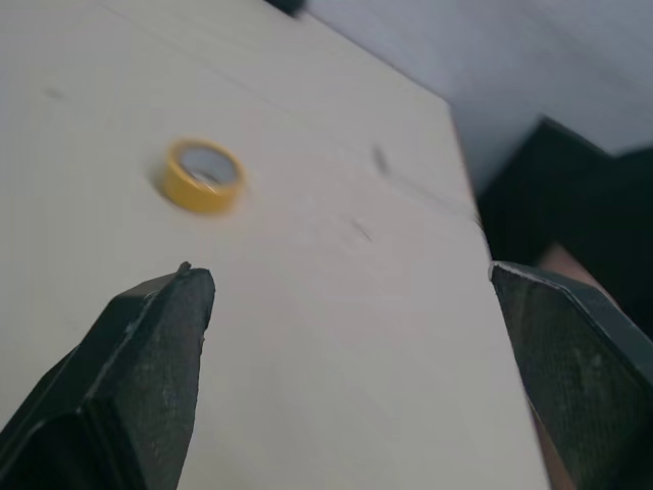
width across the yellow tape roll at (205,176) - 0.04 metres
